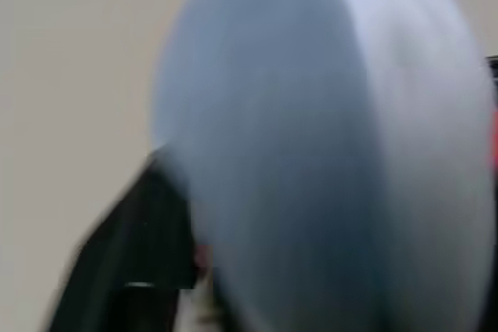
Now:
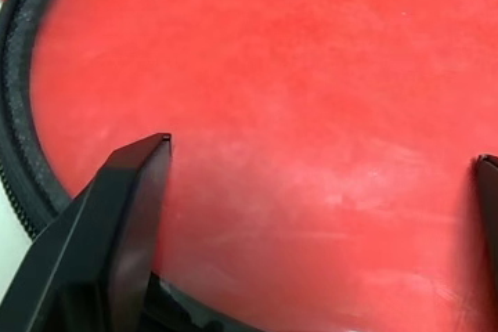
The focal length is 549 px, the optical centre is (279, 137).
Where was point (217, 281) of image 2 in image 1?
out of view
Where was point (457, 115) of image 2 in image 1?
out of view
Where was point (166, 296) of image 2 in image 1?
moved
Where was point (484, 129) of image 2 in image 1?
out of view
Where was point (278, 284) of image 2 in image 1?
out of view
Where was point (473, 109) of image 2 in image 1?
out of view
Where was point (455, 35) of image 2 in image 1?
out of view
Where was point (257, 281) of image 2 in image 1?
out of view
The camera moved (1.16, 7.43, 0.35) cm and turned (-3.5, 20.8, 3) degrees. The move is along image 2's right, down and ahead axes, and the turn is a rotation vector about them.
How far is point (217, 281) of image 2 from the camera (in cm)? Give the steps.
Match in image 1: out of view, so can't triangulate
Depth ≈ 11.4 cm
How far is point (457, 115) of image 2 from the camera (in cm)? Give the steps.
Match in image 1: out of view, so can't triangulate
Depth ≈ 13.5 cm
